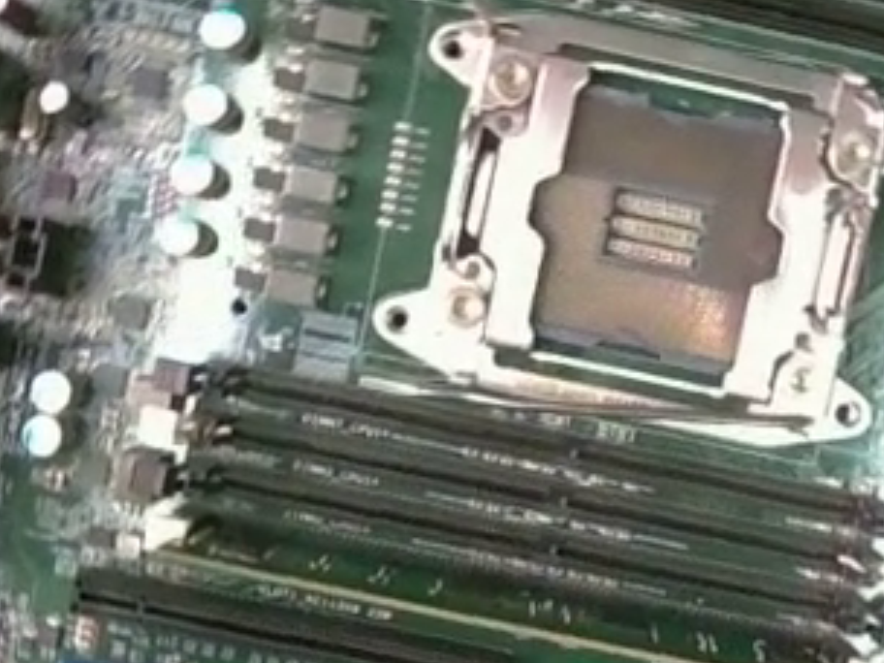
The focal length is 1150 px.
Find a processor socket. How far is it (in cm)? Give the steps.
Pixel: (652, 239)
Opposite edges: (451, 188), (858, 273)
Apparent span = √((858 − 451)² + (273 − 188)²) = 416 px
Actual span ≈ 8.4 cm
Depth = focal length × actual span / apparent span = 1150 × 8.4 / 416 = 23.2 cm
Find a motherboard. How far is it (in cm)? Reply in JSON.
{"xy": [536, 248], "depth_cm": 22.9}
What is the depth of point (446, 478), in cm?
23.4
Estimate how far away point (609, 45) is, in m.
0.23
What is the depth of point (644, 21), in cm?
23.3
